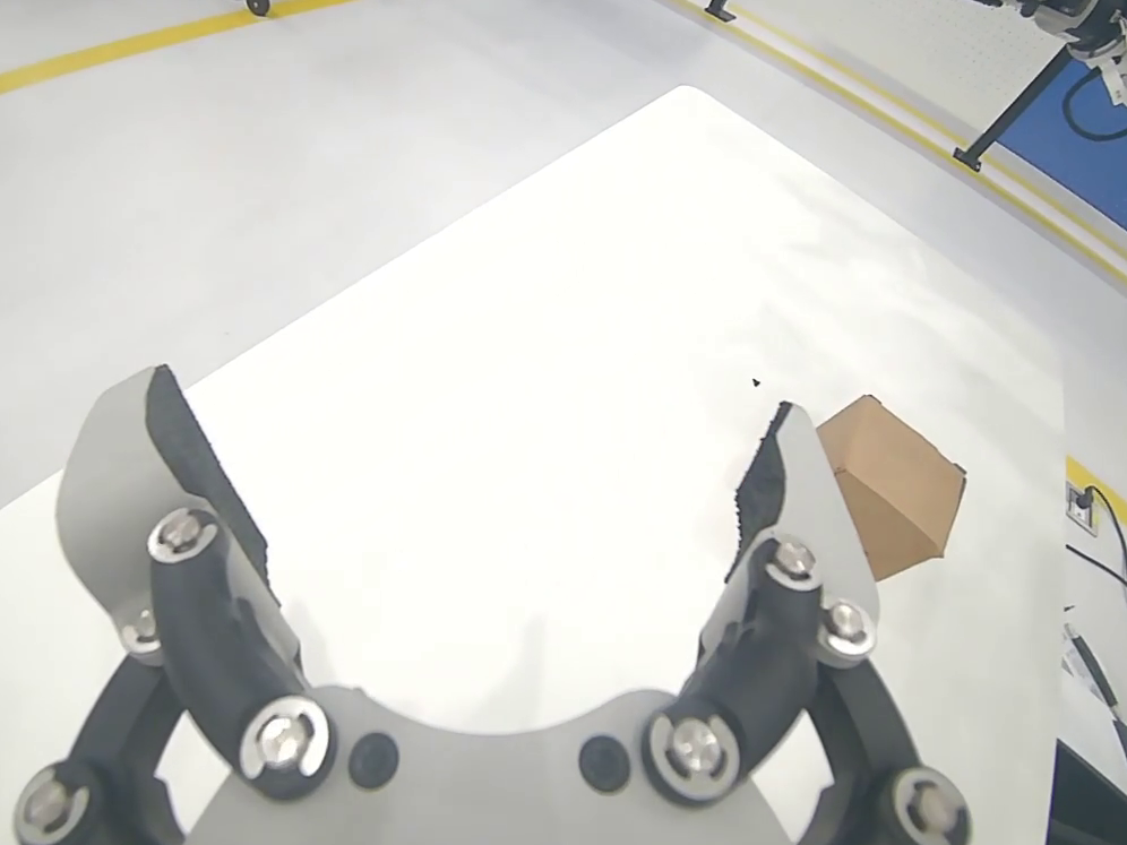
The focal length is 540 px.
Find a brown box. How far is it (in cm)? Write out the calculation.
Pixel: (900, 489)
Edge pixels: (868, 395), (932, 557)
Apparent size = sqrt((932 - 868)**2 + (557 - 395)**2) = 174 px
Physical size ~ 10.6 cm
Distance = focal length * physical size / apparent size = 540 * 10.6 / 174 = 32.9 cm
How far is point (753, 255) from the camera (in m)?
0.56
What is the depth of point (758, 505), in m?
0.10
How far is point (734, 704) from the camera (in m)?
0.07
